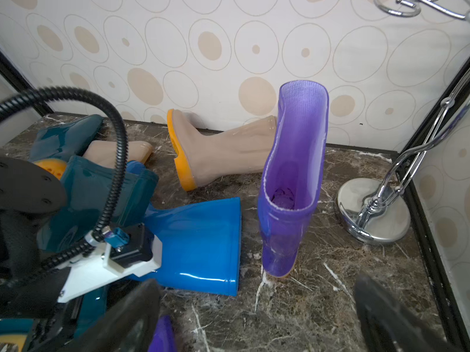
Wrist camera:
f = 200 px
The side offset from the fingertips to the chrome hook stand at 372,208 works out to 235 millimetres to the right.
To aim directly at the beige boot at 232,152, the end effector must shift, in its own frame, down.
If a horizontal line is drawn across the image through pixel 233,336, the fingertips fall above it.
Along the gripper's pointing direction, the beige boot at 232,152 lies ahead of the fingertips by 386 millimetres.
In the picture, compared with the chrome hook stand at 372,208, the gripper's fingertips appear lower.
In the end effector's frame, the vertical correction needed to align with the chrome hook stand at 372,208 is 150 millimetres down.
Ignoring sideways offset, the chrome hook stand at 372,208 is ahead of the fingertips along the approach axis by 273 millimetres.
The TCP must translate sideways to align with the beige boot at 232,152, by 61 millimetres to the left.
